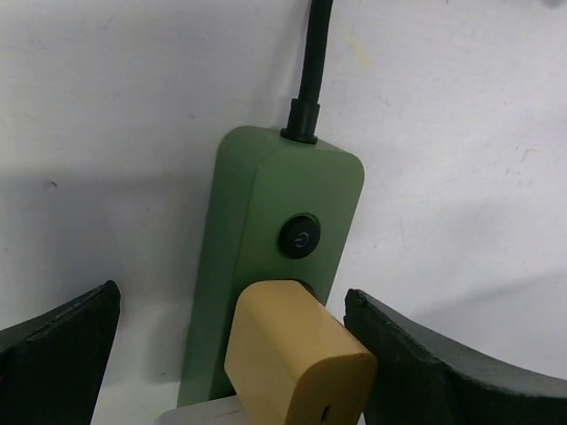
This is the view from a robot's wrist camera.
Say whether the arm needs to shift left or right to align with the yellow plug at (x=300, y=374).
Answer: To line up with the yellow plug at (x=300, y=374), the gripper must shift right.
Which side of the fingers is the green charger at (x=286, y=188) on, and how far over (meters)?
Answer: The side offset from the fingertips to the green charger at (x=286, y=188) works out to 0.02 meters to the right.
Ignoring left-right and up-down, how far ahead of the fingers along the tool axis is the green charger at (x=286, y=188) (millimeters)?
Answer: Ignoring sideways offset, the green charger at (x=286, y=188) is ahead of the fingertips along the gripper's pointing direction by 17 millimeters.
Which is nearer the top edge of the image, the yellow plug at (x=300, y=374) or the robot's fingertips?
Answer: The robot's fingertips are closer to the top edge than the yellow plug at (x=300, y=374).
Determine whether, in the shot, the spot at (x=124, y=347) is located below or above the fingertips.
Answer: In the shot, the spot at (x=124, y=347) is below the fingertips.
